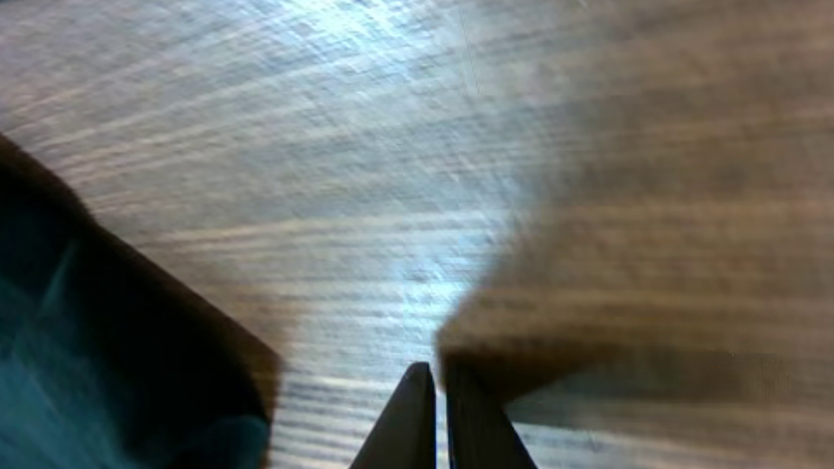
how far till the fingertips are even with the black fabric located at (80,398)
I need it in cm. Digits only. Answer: 2.5
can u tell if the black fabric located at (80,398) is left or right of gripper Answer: left
